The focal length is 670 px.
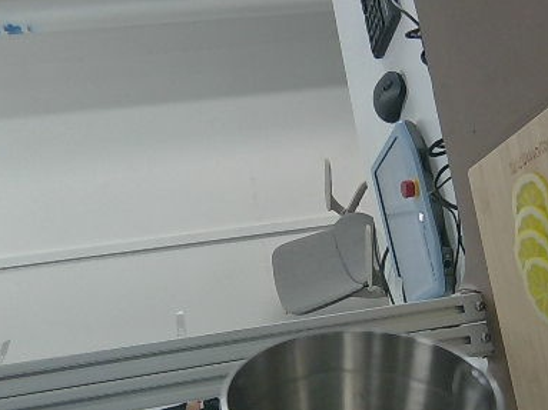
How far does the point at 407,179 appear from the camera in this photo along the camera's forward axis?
109.1 centimetres

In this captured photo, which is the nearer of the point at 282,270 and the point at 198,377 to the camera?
the point at 198,377

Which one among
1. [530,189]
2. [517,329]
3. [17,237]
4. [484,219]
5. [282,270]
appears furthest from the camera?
[17,237]

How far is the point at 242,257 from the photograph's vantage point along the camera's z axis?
263.8cm

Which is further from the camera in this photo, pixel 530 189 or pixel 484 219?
pixel 484 219

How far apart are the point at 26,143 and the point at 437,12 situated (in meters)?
2.29

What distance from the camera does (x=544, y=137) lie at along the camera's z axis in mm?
504

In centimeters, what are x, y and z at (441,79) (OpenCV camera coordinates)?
(18.3, -13.7, 72.9)

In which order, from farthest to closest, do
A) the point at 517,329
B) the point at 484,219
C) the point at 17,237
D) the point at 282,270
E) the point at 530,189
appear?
1. the point at 17,237
2. the point at 282,270
3. the point at 484,219
4. the point at 517,329
5. the point at 530,189

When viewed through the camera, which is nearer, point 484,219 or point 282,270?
point 484,219

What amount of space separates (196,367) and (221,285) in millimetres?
1990

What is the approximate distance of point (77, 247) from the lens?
2.60 meters

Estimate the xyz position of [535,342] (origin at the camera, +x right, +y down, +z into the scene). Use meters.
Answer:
(0.222, 0.116, 0.547)

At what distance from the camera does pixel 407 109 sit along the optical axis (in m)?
1.14

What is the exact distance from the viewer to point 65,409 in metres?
0.62

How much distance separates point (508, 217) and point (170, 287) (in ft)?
7.01

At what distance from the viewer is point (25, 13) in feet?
8.09

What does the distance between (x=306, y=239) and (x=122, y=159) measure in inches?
32.95

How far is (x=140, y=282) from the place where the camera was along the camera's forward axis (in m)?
2.59

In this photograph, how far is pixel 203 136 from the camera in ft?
9.01

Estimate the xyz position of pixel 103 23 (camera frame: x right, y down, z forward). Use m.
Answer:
(-0.621, -0.662, 2.521)

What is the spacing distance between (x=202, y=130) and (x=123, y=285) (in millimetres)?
697

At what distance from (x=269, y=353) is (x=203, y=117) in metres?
2.62
